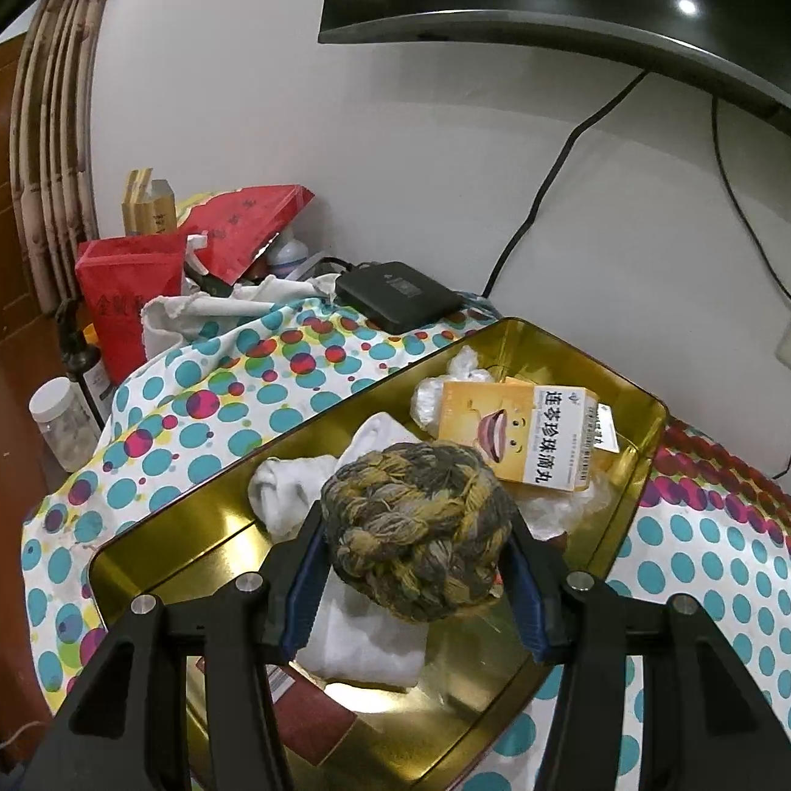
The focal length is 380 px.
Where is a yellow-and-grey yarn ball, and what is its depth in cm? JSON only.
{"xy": [416, 517], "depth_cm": 8.2}
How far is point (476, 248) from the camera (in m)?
0.383
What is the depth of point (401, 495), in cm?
8.6
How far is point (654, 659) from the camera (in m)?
0.056
